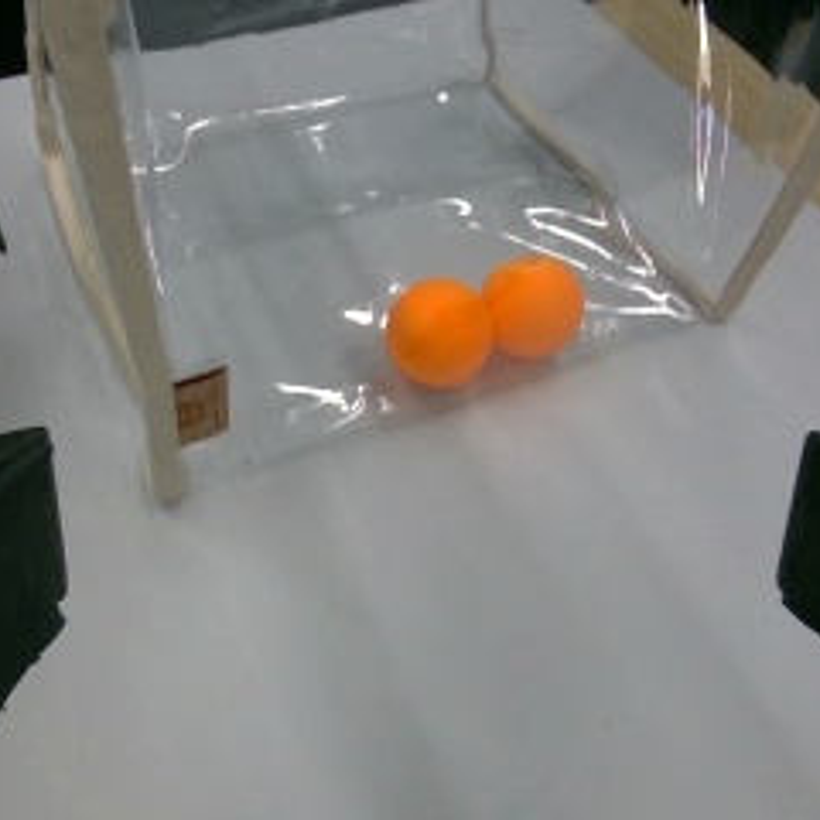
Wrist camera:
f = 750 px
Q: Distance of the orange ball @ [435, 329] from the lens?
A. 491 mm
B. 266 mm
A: B
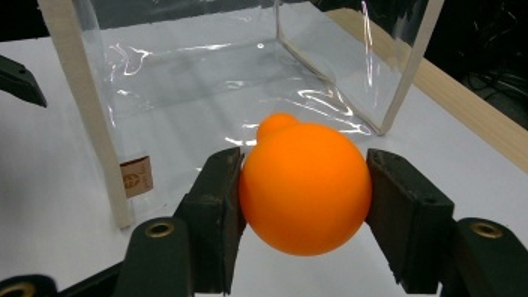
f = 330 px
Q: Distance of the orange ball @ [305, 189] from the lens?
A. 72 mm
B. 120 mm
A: A
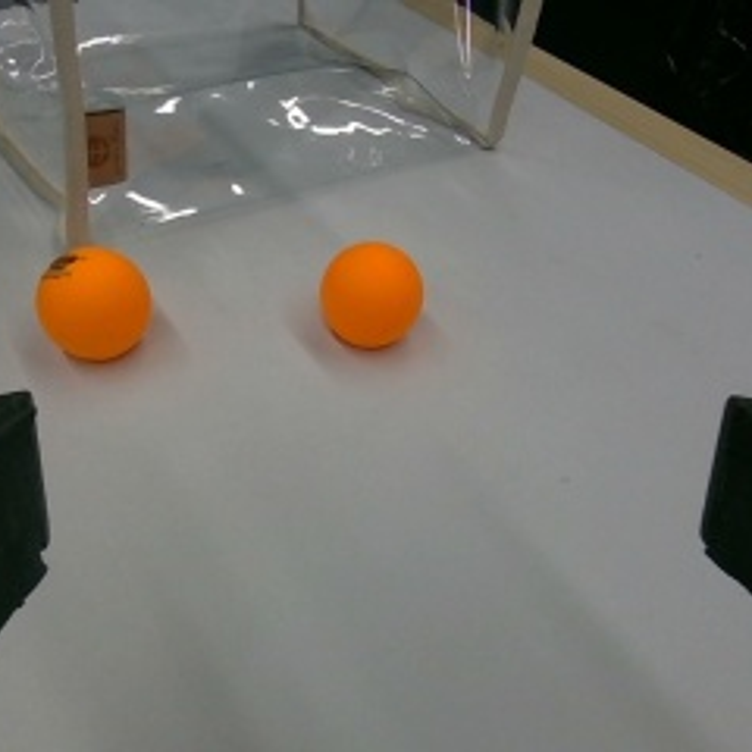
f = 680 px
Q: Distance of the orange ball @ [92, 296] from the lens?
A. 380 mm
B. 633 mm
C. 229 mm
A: C
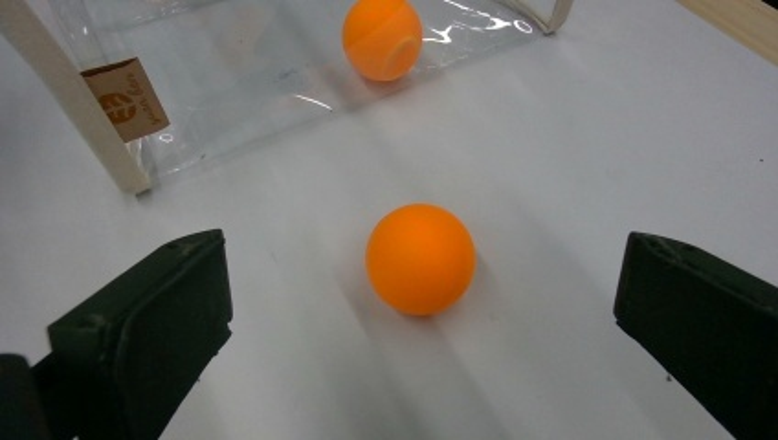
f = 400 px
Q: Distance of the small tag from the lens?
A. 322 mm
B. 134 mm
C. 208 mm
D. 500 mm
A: B
